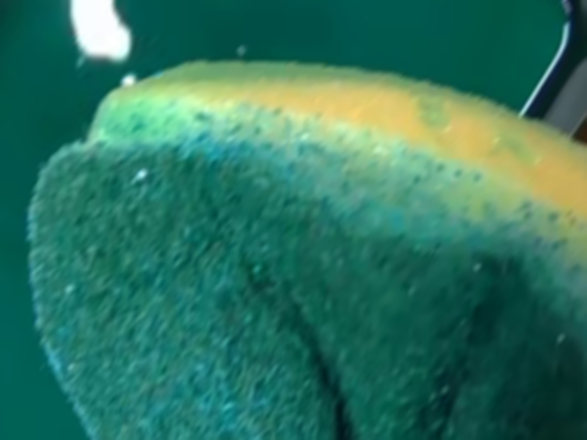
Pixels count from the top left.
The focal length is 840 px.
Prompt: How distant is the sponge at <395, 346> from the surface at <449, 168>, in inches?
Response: 0.7 inches

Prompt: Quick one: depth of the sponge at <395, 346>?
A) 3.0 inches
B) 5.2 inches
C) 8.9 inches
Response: A

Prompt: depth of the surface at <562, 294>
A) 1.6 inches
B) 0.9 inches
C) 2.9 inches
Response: C

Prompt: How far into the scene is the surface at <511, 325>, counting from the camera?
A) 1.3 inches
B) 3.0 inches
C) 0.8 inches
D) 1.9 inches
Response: B

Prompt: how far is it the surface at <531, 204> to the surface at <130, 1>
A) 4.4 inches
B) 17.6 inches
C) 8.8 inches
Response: C

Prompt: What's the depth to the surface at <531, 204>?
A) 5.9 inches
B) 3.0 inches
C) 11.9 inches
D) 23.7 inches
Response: B

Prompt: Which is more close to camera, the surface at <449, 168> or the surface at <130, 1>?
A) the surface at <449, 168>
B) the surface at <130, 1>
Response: A

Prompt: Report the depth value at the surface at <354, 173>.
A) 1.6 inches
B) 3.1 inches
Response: B

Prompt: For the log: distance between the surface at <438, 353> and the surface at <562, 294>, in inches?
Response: 0.5 inches

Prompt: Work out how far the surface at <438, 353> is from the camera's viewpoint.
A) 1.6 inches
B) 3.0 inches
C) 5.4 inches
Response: B

